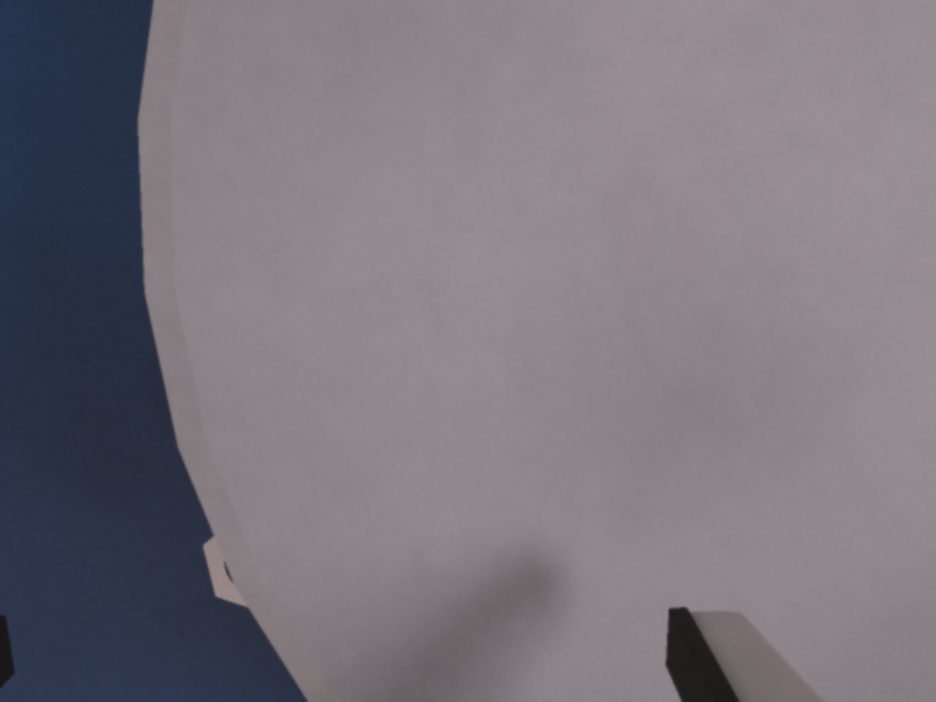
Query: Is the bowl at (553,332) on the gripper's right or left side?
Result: right
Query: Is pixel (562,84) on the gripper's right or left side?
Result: right
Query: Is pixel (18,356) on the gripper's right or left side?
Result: left
